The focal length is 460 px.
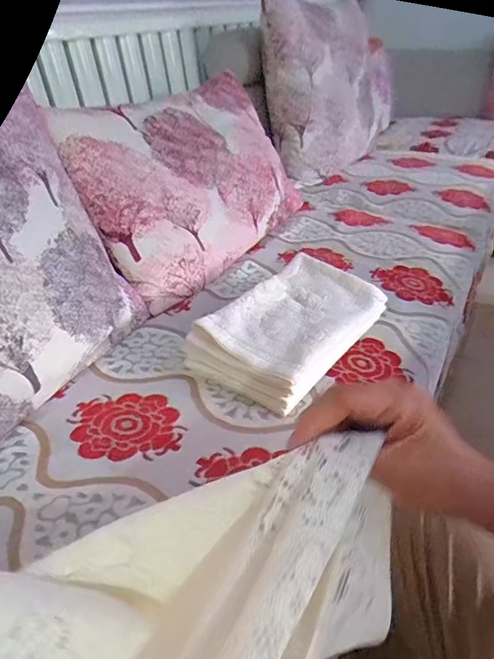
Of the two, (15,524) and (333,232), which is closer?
(15,524)

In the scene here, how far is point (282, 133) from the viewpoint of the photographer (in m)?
1.386

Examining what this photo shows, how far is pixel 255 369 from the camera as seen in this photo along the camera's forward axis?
2.121ft

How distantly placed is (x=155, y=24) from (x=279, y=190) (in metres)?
0.596

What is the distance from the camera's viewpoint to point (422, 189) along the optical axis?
1.388m

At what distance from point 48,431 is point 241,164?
70.1cm

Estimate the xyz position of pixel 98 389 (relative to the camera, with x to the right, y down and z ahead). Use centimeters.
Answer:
(-23.3, 9.4, 71.7)

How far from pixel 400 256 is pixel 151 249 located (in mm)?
567

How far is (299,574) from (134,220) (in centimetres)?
77.4

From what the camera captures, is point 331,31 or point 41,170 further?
point 331,31

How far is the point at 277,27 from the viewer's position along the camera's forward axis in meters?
1.198

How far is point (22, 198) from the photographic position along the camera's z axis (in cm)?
66.6

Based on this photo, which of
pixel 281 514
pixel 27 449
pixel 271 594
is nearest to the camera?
pixel 271 594

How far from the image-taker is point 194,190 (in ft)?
3.056

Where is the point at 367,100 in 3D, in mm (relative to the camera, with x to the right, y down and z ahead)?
(367, -700, 1403)

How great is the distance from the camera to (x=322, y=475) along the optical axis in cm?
25.5

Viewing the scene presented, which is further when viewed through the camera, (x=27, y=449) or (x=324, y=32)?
(x=324, y=32)

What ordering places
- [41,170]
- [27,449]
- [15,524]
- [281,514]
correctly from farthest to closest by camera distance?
[41,170], [27,449], [15,524], [281,514]

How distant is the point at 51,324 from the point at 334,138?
3.517 feet

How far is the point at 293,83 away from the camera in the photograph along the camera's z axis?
125.3 centimetres

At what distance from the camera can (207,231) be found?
0.952 metres

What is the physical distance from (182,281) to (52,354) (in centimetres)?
33.2

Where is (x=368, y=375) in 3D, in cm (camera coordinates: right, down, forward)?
(19.4, 7.4, 73.5)
